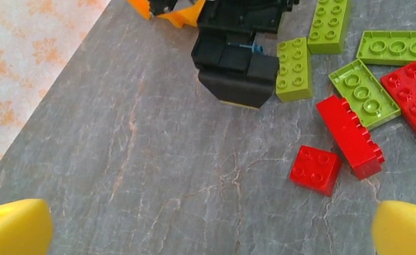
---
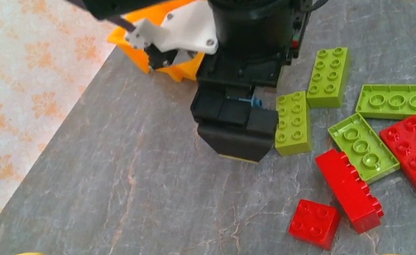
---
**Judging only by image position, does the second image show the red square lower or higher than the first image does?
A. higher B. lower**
B. lower

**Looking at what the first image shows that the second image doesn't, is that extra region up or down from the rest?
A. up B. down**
B. down

